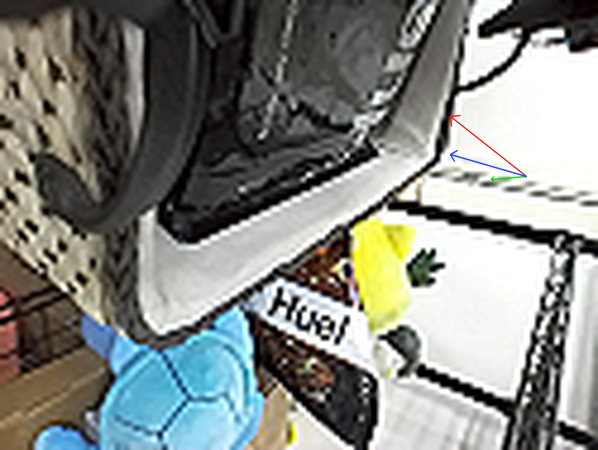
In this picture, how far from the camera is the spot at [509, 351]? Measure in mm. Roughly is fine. 997 mm
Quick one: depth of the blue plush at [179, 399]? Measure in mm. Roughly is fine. 376 mm
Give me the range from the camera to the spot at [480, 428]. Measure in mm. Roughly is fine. 788 mm
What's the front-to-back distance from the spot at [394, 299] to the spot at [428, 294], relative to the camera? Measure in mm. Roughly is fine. 606 mm
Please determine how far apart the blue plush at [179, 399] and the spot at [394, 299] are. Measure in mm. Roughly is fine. 356 mm
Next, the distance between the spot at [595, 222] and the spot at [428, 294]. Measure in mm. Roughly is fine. 1559 mm
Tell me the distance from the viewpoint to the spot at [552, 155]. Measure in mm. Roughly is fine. 2574 mm
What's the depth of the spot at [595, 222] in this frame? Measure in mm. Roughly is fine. 2256 mm
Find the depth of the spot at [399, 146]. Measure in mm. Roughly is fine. 440 mm
